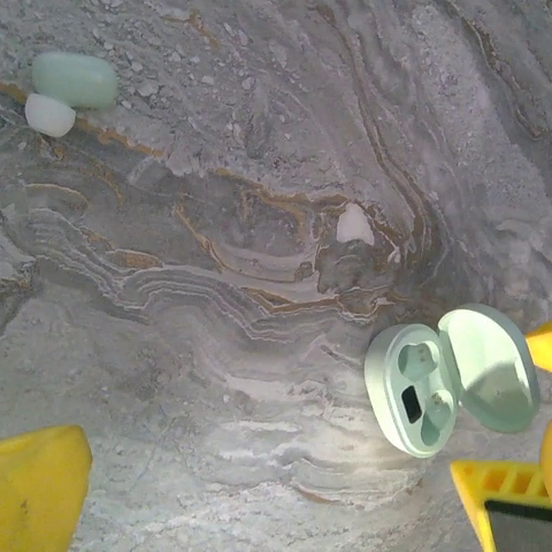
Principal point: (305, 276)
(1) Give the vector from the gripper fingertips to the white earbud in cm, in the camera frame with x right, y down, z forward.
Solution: (-7.1, -7.9, 2.8)
